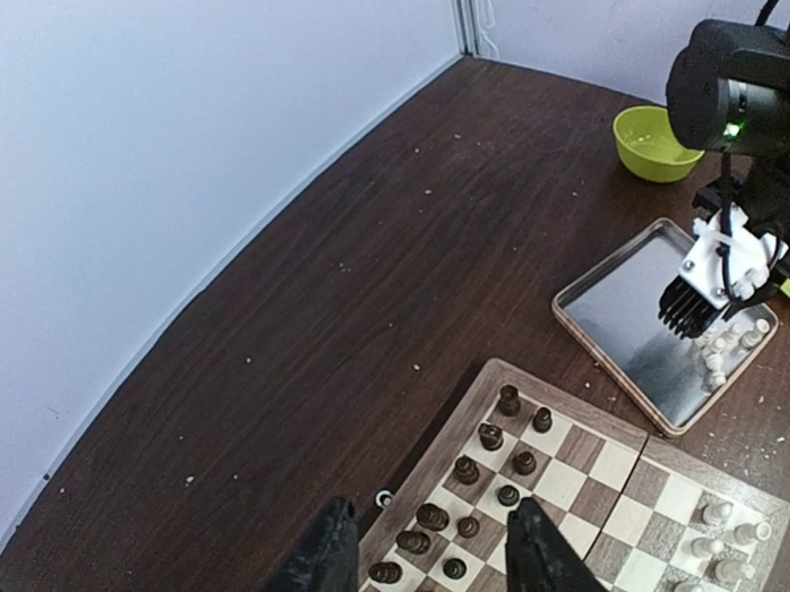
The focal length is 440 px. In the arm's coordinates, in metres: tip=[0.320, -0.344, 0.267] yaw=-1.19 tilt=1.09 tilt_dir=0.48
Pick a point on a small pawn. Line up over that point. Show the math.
Small pawn: at (729, 571)
Where the gripper would land: (492, 558)
Error right in the image ≈ 0.173 m
Error up in the image ≈ -0.038 m
Image right, in the arm's axes = (cos(yaw), sin(yaw)) = (cos(-1.19), sin(-1.19)) = (0.372, -0.928)
Image up, in the arm's axes = (-sin(yaw), cos(yaw)) = (0.928, 0.372)
Move = error right * image right + error up * image up = 0.173 * (0.372, -0.928) + (-0.038) * (0.928, 0.372) = (0.029, -0.175) m
New position = tip + move = (0.320, -0.344) + (0.029, -0.175) = (0.349, -0.519) m
Distance to move = sqrt(0.029^2 + (-0.175)^2) = 0.177 m
Lined up to begin with (within 0.02 m)? 0.177 >= 0.02, so no
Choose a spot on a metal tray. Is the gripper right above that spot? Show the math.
Metal tray: at (607, 309)
Where the gripper would land: (492, 558)
Error right in the image ≈ 0.120 m
Error up in the image ≈ 0.209 m
Image right, in the arm's axes = (cos(yaw), sin(yaw)) = (cos(-1.19), sin(-1.19)) = (0.372, -0.928)
Image up, in the arm's axes = (-sin(yaw), cos(yaw)) = (0.928, 0.372)
Move = error right * image right + error up * image up = 0.120 * (0.372, -0.928) + 0.209 * (0.928, 0.372) = (0.239, -0.034) m
New position = tip + move = (0.320, -0.344) + (0.239, -0.034) = (0.559, -0.378) m
Distance to move = sqrt(0.239^2 + (-0.034)^2) = 0.241 m
Lined up (within 0.02 m)? 0.241 >= 0.02, so no
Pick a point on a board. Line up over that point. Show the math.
Board: at (624, 496)
Where the gripper would land: (492, 558)
Error right in the image ≈ 0.098 m
Error up in the image ≈ 0.035 m
Image right, in the arm's axes = (cos(yaw), sin(yaw)) = (cos(-1.19), sin(-1.19)) = (0.372, -0.928)
Image up, in the arm's axes = (-sin(yaw), cos(yaw)) = (0.928, 0.372)
Move = error right * image right + error up * image up = 0.098 * (0.372, -0.928) + 0.035 * (0.928, 0.372) = (0.069, -0.078) m
New position = tip + move = (0.320, -0.344) + (0.069, -0.078) = (0.389, -0.422) m
Distance to move = sqrt(0.069^2 + (-0.078)^2) = 0.104 m
Lined up to begin with (within 0.02 m)? 0.104 >= 0.02, so no
